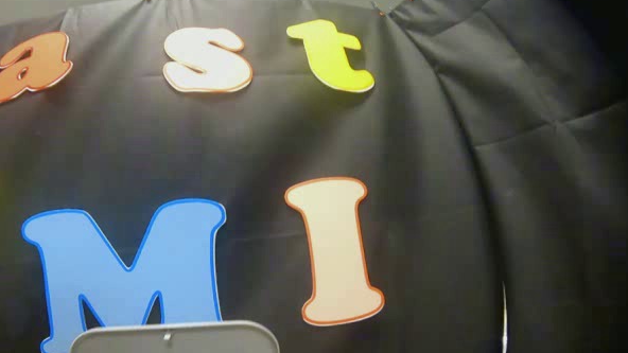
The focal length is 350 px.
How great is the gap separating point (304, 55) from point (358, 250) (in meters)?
0.538

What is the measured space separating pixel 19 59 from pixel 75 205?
0.462 meters

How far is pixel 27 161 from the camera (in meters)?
0.446

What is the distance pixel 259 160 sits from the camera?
0.617 meters

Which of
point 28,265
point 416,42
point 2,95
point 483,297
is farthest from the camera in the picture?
point 416,42

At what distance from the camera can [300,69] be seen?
0.771 meters

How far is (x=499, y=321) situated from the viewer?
2.053ft

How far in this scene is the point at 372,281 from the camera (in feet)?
1.974

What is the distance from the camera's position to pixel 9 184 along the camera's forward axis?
41.3 cm

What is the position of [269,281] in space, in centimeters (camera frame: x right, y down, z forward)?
(-7.0, 19.8, 53.6)

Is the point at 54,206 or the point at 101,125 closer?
the point at 54,206

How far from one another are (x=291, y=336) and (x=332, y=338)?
0.258 ft

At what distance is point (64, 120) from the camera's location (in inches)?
20.17

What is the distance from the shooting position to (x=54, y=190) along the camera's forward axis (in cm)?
45.2

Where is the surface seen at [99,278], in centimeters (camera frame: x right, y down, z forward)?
(-33.0, 17.0, 42.4)

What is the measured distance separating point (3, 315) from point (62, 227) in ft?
0.686

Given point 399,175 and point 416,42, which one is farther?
point 416,42

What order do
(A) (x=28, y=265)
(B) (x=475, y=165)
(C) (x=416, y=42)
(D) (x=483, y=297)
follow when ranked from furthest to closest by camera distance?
(C) (x=416, y=42) → (B) (x=475, y=165) → (D) (x=483, y=297) → (A) (x=28, y=265)

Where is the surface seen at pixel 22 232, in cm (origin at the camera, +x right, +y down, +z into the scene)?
(-47.1, 7.8, 39.8)

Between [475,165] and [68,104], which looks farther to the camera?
[475,165]

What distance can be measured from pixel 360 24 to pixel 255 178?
0.686 metres

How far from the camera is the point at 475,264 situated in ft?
2.194

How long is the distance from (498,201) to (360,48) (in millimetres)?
551
